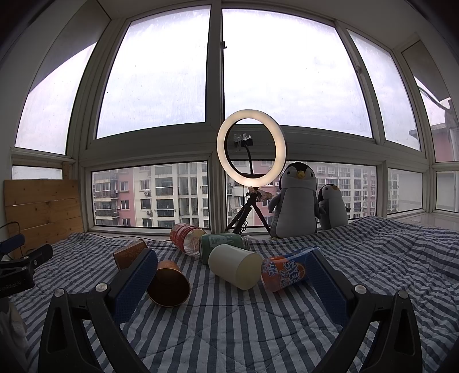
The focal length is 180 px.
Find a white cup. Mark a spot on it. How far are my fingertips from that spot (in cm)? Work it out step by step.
Where the fingertips would meet: pixel (231, 248), depth ≈ 12.9 cm
White cup: pixel (235, 265), depth ≈ 29.8 cm
Forward = object depth − fingertip depth = 29.8 − 12.9 = 16.9 cm
Right of the fingertips ≈ 0.9 cm
Down from the fingertips ≈ 8.0 cm
Straight-line distance = √(forward² + right² + down²) = √(16.9² + 0.9² + 8.0²) = 18.7 cm
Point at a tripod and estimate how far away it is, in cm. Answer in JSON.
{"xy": [251, 149], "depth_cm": 64.7}
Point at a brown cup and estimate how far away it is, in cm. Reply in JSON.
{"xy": [169, 283], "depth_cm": 28.7}
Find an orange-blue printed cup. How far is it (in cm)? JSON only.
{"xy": [283, 272], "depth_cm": 27.7}
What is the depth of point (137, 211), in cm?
76.3
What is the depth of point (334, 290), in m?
0.066
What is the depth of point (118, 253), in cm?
33.8
